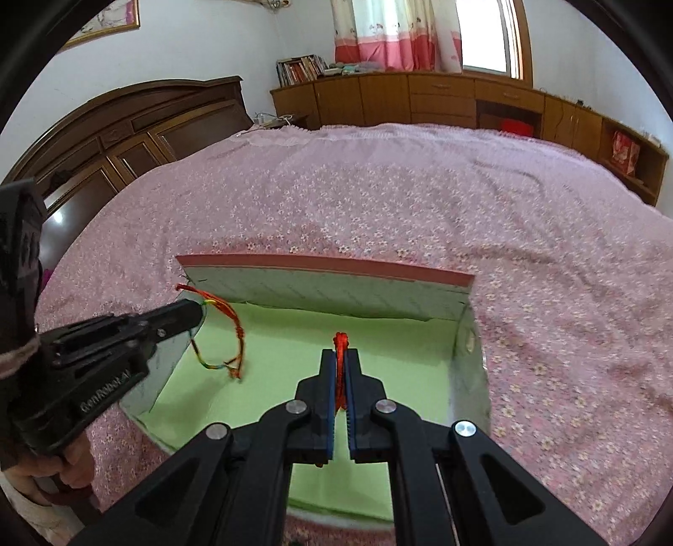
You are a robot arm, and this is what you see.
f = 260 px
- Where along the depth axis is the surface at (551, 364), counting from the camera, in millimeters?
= 158
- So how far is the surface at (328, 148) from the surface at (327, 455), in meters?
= 0.833
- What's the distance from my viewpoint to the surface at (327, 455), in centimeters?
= 6.5
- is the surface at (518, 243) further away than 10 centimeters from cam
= yes
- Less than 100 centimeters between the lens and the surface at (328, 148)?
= yes
